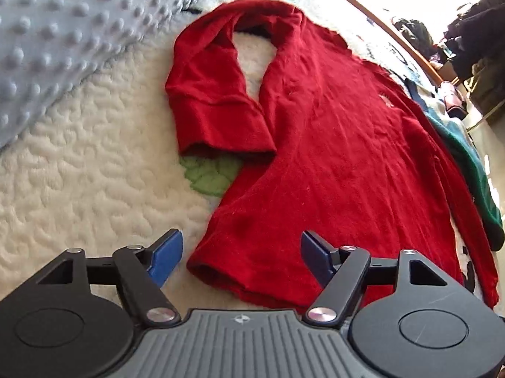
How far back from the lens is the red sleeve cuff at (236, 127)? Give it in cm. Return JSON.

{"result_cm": 22.6}

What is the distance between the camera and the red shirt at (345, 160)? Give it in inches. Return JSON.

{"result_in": 11.7}

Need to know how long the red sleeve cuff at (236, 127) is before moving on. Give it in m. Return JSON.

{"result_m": 0.079}

